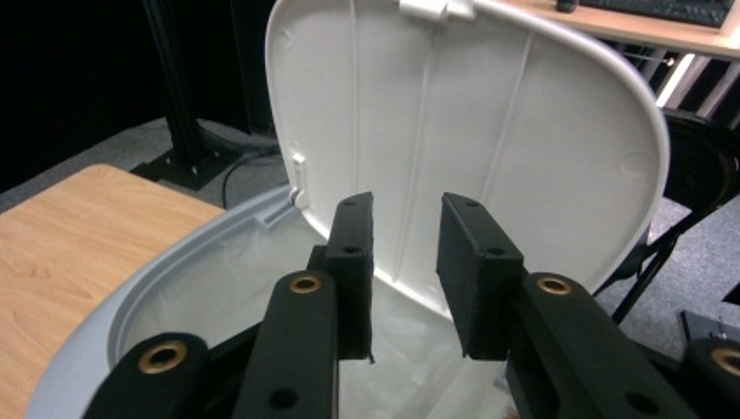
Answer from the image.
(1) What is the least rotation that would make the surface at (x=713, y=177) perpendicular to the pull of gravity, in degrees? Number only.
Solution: 77
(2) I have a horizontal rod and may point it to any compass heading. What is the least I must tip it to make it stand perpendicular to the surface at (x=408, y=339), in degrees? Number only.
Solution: 11
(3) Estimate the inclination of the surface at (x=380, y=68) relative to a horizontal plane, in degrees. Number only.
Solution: 81
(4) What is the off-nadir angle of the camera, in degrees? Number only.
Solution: 50
